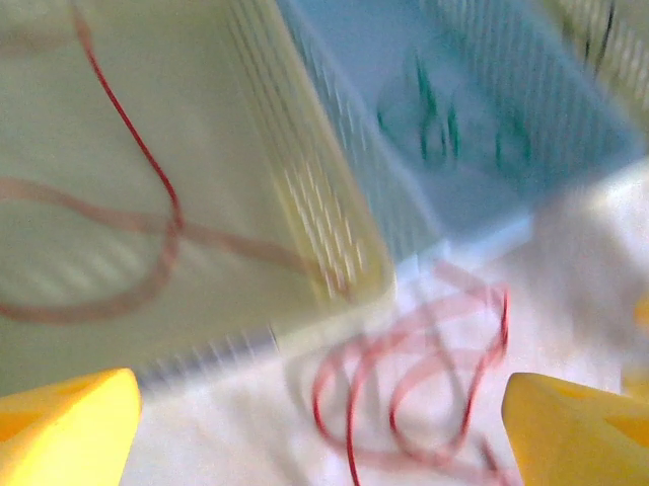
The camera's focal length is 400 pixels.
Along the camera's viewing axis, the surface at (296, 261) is 266 millimeters out.
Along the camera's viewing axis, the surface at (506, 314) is 301 millimeters out.
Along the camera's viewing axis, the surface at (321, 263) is 250 millimeters out.
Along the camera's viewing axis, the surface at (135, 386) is 94 millimeters out.
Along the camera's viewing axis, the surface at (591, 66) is 473 millimeters out.
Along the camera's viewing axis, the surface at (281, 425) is 228 millimeters out.
